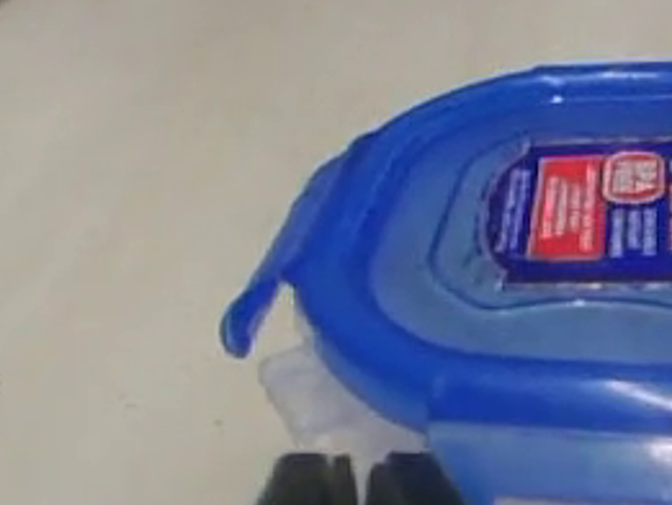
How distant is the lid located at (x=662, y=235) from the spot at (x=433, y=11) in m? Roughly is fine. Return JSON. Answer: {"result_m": 0.52}
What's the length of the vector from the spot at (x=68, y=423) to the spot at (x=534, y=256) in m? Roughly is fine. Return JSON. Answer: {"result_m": 0.29}
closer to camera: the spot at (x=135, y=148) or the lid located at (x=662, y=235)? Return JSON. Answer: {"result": "lid located at (x=662, y=235)"}
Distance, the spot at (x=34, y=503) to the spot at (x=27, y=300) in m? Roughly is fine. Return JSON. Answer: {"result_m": 0.11}
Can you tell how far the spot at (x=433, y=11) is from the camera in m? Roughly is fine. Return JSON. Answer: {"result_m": 0.65}
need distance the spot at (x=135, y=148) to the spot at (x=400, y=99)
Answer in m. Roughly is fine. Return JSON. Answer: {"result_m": 0.12}
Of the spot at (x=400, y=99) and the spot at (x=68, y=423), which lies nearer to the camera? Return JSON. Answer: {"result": "spot at (x=68, y=423)"}
